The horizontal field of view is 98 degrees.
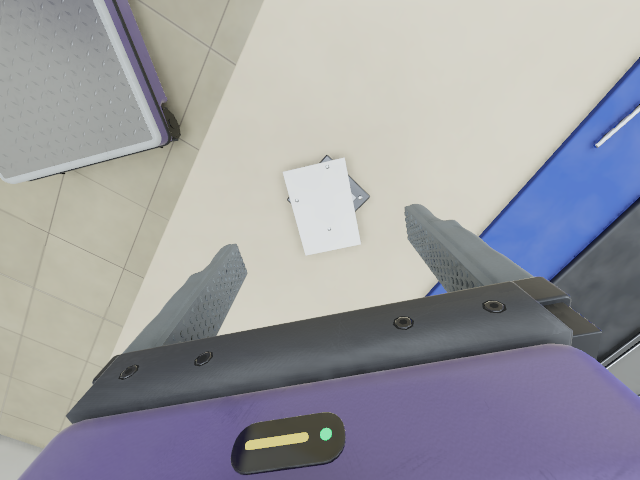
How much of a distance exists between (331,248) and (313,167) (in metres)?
0.085

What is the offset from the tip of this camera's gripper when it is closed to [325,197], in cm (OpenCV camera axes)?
(0.4, -4.3, 8.9)

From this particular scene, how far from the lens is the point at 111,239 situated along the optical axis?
1107 millimetres

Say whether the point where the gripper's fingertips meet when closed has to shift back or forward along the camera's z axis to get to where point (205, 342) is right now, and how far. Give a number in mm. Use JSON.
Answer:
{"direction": "back", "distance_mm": 109}

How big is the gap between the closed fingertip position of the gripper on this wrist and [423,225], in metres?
0.068

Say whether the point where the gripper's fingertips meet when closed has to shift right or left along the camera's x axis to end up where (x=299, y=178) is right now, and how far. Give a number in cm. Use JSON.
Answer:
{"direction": "left", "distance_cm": 2.1}

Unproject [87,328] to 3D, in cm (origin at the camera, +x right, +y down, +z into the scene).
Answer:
(-105.8, 40.3, 127.5)

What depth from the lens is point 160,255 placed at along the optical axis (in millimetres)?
308

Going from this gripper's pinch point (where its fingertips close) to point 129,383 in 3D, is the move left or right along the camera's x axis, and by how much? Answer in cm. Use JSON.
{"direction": "left", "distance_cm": 4.8}

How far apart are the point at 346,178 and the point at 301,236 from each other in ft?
0.244

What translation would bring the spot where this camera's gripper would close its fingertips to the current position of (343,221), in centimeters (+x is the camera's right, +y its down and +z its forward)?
(2.2, -2.0, 9.8)

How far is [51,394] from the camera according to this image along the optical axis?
143.8 centimetres

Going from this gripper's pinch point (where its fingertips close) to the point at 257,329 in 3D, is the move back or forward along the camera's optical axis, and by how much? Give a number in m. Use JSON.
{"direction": "back", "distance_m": 0.109}

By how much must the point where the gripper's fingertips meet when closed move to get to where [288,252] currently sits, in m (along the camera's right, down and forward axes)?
(-0.036, 0.013, 0.119)

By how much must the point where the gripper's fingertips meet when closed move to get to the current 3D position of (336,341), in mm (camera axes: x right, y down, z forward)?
(3, 23, -120)

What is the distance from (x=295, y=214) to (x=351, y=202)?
0.057 metres

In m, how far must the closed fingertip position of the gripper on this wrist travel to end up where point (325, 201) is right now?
0.098

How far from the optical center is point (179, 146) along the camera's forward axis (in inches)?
38.23

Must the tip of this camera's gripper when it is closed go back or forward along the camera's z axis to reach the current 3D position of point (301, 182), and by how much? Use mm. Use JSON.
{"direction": "forward", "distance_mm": 83}

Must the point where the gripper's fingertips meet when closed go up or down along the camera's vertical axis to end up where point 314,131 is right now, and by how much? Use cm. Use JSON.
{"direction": "up", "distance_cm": 10.1}
